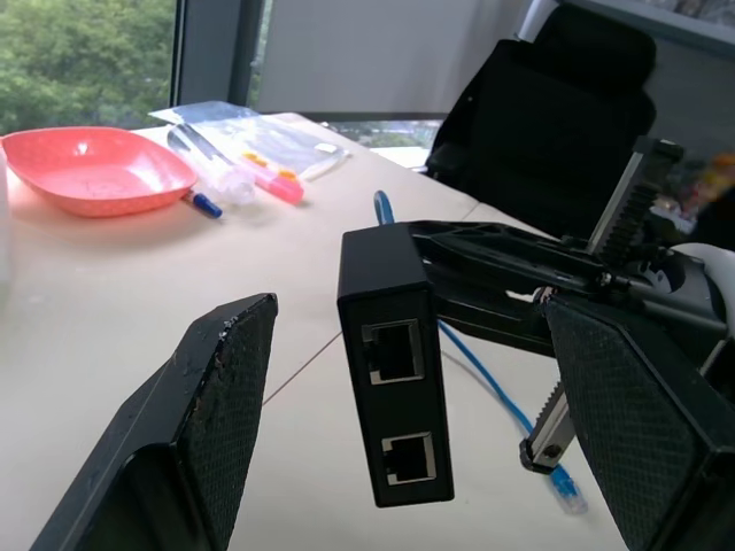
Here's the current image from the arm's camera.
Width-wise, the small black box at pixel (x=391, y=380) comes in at 0.019 m.
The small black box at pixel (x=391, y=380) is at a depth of 0.098 m.
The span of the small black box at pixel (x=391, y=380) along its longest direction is 0.066 m.
